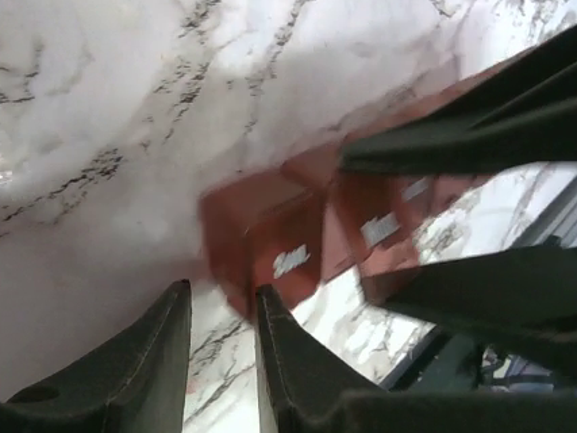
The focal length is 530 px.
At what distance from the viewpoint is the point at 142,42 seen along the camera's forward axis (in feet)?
0.409

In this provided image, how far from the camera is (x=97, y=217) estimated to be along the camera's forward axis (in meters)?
0.126

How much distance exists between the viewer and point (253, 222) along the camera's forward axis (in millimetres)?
137

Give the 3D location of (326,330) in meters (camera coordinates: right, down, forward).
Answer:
(0.016, 0.050, 0.235)

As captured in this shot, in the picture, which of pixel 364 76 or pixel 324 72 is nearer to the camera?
pixel 324 72

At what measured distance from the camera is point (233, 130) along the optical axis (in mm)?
156

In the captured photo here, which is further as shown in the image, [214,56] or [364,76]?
[364,76]

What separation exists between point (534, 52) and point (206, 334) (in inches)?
5.00

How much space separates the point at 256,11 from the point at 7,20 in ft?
0.239

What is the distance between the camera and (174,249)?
0.490ft

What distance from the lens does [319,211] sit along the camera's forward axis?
15.0 centimetres

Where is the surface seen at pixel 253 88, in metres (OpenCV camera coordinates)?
(-0.011, -0.038, 0.159)

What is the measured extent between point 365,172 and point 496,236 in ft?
0.955

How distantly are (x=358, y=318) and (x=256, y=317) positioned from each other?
0.129m

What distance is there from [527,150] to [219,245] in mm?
80

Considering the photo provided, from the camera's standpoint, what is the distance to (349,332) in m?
0.252

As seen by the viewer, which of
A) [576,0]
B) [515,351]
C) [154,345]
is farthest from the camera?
[576,0]

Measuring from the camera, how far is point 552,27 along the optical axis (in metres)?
0.380

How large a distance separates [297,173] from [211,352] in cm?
6.7

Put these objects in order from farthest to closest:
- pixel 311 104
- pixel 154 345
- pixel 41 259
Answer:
pixel 311 104 > pixel 41 259 > pixel 154 345

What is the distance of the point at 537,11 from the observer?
1.142 ft

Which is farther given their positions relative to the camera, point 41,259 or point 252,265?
point 252,265

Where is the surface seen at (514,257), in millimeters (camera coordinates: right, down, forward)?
(69, 13, 168)
